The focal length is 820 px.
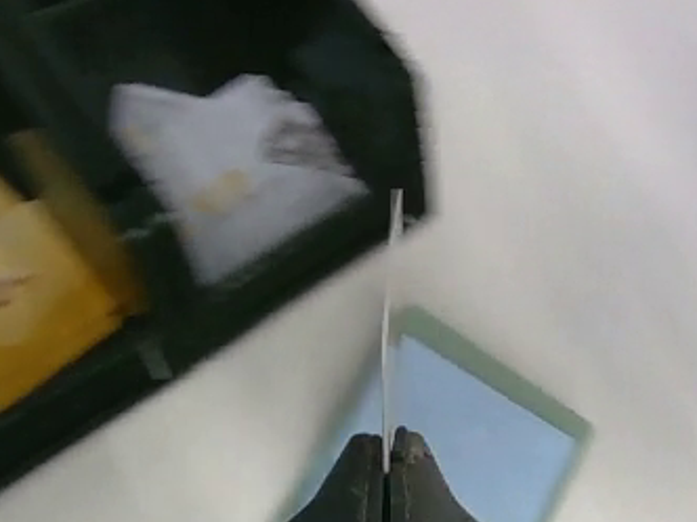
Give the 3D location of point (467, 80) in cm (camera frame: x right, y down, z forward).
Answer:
(6.0, -9.0, 42.4)

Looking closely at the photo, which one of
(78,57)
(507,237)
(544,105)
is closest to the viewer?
(78,57)

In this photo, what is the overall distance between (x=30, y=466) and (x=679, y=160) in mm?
357

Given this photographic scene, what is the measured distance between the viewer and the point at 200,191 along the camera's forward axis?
349mm

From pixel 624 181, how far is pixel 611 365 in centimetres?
10.2

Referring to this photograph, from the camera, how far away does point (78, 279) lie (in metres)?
0.323

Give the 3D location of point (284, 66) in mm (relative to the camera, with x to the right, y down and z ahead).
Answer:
(-28, -85, 375)

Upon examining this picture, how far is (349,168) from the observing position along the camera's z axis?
1.223 feet

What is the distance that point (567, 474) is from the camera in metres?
0.352

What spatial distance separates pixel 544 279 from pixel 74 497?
0.760 feet

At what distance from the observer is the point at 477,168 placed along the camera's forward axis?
406 millimetres

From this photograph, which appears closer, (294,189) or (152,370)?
(152,370)

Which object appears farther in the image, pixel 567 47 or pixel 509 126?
pixel 567 47

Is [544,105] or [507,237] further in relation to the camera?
[544,105]

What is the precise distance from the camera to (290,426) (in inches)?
13.20

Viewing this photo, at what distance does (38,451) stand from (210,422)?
71mm

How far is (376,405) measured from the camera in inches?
13.66

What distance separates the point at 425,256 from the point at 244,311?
0.342 feet

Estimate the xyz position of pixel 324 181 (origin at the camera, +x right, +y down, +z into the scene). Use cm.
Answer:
(-1.0, -3.4, 36.8)

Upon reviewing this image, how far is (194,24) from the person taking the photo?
0.384 meters

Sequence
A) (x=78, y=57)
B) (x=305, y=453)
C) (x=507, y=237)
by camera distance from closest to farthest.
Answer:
1. (x=305, y=453)
2. (x=78, y=57)
3. (x=507, y=237)

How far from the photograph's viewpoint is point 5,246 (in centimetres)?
32.0

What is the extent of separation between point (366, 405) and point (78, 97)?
0.538 feet
